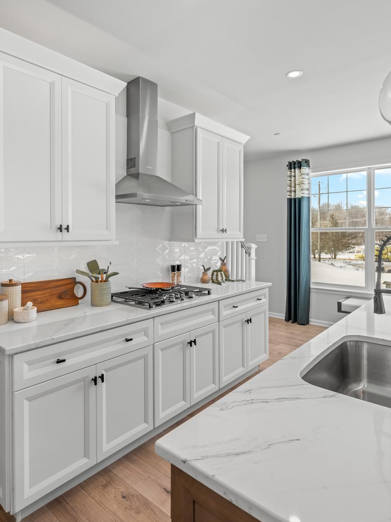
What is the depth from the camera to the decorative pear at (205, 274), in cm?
337.3
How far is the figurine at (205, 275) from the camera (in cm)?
337.3
